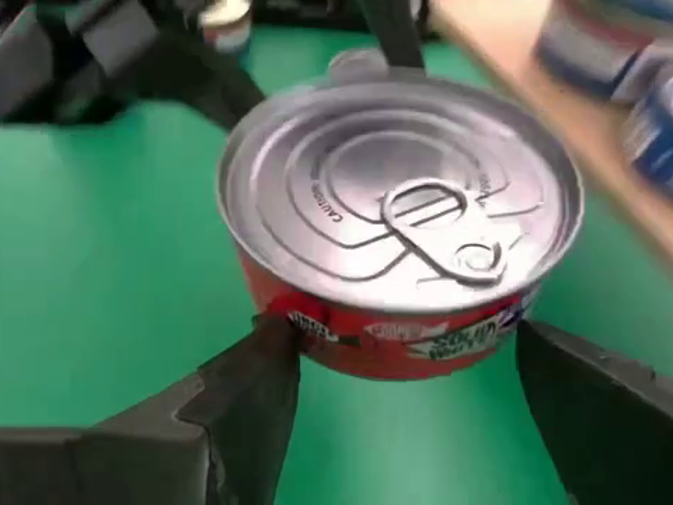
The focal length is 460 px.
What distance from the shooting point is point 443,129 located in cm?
11.8

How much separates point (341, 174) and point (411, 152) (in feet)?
0.06

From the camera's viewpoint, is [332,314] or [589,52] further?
[589,52]

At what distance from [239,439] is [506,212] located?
72 mm

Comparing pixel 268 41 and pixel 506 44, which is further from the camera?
pixel 268 41

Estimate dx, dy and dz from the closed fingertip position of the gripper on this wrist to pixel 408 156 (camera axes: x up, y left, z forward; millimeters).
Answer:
(43, 0, 4)

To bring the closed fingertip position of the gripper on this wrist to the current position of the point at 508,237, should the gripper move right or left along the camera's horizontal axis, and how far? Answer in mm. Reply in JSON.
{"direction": "right", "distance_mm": 19}

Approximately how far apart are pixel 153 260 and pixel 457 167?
0.914 feet

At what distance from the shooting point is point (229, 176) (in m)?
0.11

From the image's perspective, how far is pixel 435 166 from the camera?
4.33 inches

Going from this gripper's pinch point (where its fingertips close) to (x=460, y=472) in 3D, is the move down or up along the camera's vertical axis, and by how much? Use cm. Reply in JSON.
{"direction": "down", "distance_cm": 11.0}

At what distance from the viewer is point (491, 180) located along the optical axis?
0.348 ft

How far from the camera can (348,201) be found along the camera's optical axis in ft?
0.34

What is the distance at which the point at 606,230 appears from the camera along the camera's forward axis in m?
0.39

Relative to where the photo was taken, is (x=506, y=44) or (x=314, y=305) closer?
(x=314, y=305)

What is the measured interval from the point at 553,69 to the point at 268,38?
1.257ft

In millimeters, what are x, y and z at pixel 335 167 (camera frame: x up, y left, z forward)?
(21, 0, 110)

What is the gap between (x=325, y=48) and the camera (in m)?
0.53

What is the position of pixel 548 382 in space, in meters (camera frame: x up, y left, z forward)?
(-0.025, -0.041, 0.085)

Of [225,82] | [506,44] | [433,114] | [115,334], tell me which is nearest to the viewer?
[433,114]

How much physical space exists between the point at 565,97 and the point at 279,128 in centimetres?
18.3

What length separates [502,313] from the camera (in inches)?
3.61

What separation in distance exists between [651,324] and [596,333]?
50 mm

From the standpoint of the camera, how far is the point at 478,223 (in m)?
0.10

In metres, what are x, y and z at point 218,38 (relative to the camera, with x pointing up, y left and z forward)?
(0.223, 0.123, 0.480)

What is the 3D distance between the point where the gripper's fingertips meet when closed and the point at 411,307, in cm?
2.5

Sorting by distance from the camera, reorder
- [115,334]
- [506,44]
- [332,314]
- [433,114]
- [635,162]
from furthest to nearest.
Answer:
[115,334], [506,44], [635,162], [433,114], [332,314]
